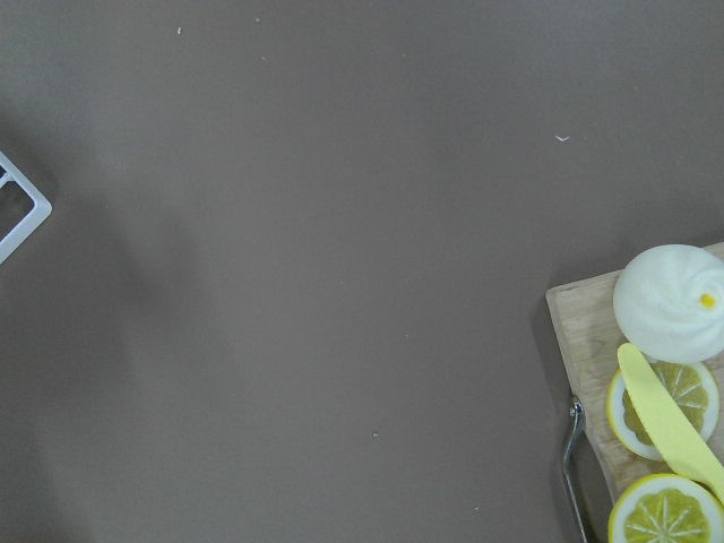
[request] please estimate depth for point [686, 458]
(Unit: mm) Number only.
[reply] 267
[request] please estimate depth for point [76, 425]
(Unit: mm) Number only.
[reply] 300
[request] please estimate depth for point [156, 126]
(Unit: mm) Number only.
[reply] 307
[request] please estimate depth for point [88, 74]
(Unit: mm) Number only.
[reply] 310
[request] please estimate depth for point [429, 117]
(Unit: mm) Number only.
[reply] 304
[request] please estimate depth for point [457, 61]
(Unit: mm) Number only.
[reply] 305
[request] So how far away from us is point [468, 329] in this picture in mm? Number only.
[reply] 297
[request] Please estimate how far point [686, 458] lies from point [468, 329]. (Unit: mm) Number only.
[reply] 126
